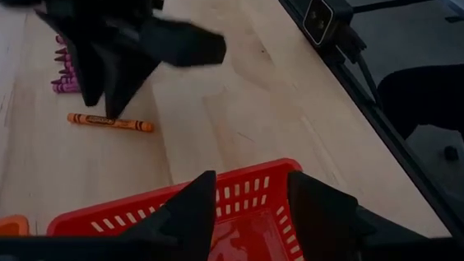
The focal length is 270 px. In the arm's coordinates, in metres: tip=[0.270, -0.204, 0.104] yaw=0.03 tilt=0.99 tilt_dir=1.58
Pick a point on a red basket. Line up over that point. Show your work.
Red basket: pixel (255, 244)
Where the gripper would land: (241, 252)
Gap right in the picture ≈ 0.010 m
Gap up in the picture ≈ 0.006 m
Picture right, in the arm's axes = (cos(yaw), sin(yaw)) = (cos(0.03), sin(0.03)) = (1.000, 0.030)
Picture up, in the arm's axes = (-sin(yaw), cos(yaw)) = (-0.030, 1.000)
Move = gap right × picture right + gap up × picture up = 0.010 × (1.000, 0.030) + 0.006 × (-0.030, 1.000) = (0.010, 0.006) m
New position = tip + move = (0.270, -0.204) + (0.010, 0.006) = (0.280, -0.198) m
Distance to move = √(0.010² + 0.006²) = 0.012 m
Lined up before the move (within 0.02 m)? 0.012 < 0.02, so yes
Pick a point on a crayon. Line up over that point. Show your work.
Crayon: pixel (77, 118)
Where the gripper would land: (241, 252)
Gap right in the picture ≈ -0.158 m
Gap up in the picture ≈ 0.119 m
Picture right, in the arm's axes = (cos(yaw), sin(yaw)) = (cos(0.03), sin(0.03)) = (1.000, 0.030)
Picture up, in the arm's axes = (-sin(yaw), cos(yaw)) = (-0.030, 1.000)
Move = gap right × picture right + gap up × picture up = -0.158 × (1.000, 0.030) + 0.119 × (-0.030, 1.000) = (-0.162, 0.114) m
New position = tip + move = (0.270, -0.204) + (-0.162, 0.114) = (0.108, -0.090) m
Distance to move = √((-0.162)² + 0.114²) = 0.198 m
Lined up before the move (within 0.02 m)? 0.198 ≥ 0.02, so no
